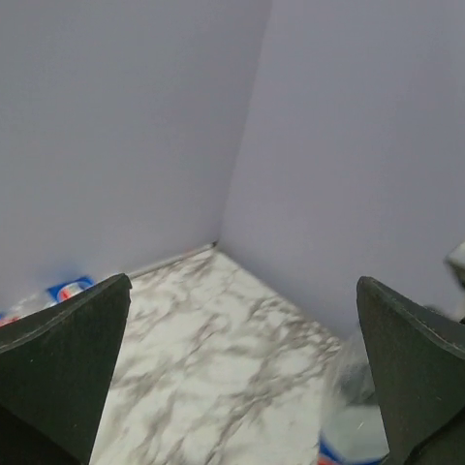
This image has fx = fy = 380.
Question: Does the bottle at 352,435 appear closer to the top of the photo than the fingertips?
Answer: no

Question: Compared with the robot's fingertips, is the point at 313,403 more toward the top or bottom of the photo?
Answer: bottom

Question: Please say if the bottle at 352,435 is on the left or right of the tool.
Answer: right

